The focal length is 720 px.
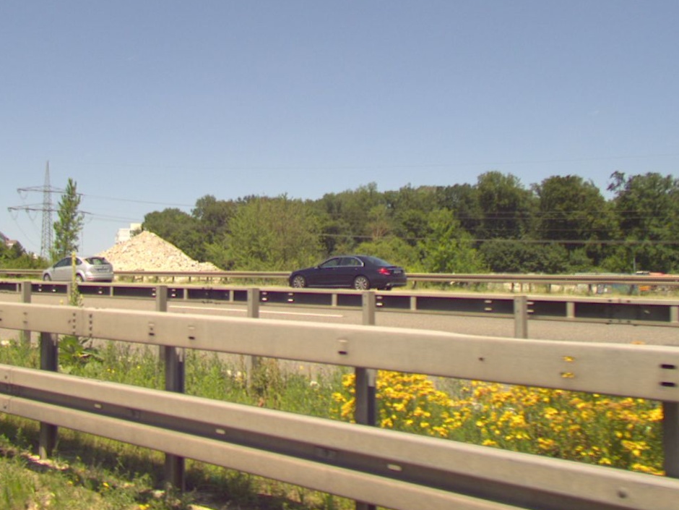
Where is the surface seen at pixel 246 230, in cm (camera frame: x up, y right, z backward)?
(233, -909, -6961)

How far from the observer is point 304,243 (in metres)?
74.0

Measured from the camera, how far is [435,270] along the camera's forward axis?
26.8m

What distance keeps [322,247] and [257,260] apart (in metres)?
10.3

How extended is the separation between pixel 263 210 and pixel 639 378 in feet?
218

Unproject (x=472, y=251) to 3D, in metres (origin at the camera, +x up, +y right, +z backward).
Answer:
(0.28, 8.91, -51.82)

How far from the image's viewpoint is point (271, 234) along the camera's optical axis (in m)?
67.4

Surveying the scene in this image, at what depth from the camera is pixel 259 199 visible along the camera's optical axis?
70505mm

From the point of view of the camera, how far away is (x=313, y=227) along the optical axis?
73.2 metres

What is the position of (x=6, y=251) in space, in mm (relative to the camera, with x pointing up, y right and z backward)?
(304, -28451, -58315)

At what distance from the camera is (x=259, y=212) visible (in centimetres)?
6909

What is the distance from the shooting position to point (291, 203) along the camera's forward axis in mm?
73698

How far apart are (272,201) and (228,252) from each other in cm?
685

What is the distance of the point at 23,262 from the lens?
56062 mm

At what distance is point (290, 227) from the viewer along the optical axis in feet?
228
